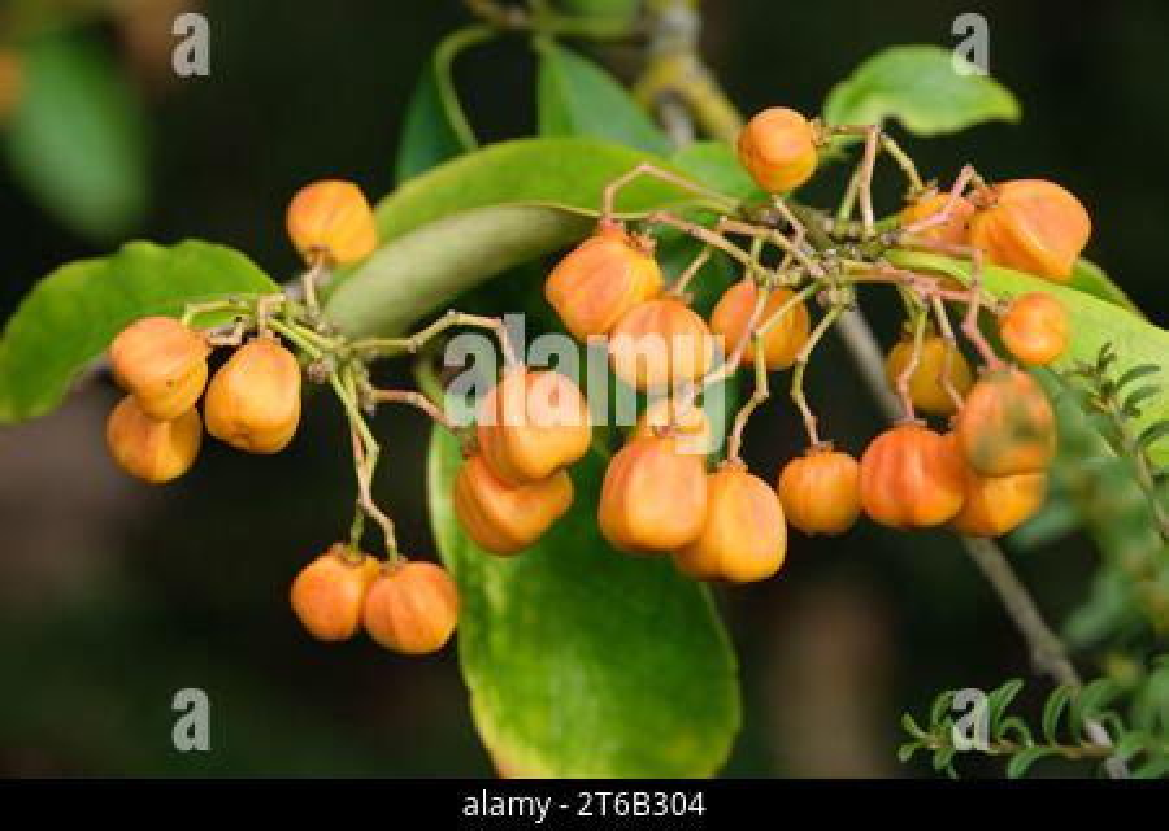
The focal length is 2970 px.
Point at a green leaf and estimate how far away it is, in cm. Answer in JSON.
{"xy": [484, 224], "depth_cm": 30.6}
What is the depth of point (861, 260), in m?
0.282
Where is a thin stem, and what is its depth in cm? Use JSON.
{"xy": [804, 367], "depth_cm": 29.2}
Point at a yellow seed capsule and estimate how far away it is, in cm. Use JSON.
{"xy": [736, 531], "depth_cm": 27.6}
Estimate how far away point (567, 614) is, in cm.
33.0
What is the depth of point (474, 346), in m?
0.324
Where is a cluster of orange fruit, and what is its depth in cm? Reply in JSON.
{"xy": [177, 390], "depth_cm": 28.4}
